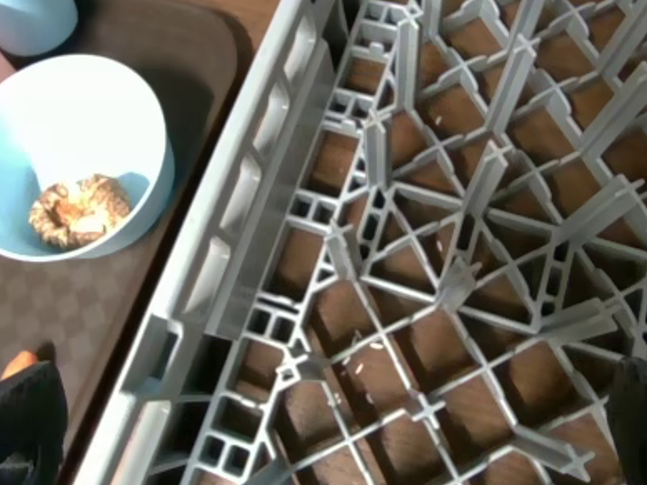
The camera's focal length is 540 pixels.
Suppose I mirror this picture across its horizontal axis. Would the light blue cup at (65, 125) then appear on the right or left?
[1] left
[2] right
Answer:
1
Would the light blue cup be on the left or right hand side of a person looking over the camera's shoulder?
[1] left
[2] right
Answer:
1
